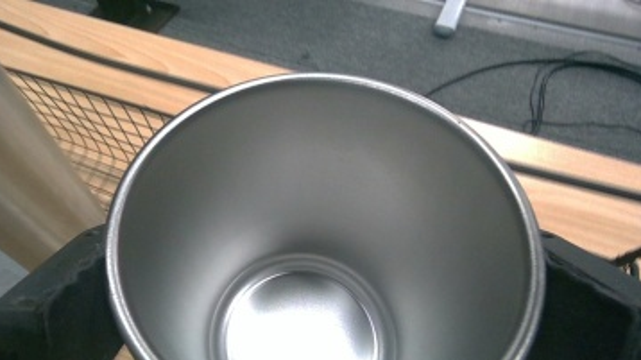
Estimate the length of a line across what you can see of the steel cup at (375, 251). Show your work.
True size ≈ 8.1 cm
Edge pixels: (106, 251), (541, 251)
Size in the image = 541 - 106 = 435 px
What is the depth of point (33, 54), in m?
0.368
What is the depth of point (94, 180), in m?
0.290
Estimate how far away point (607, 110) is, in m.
1.151
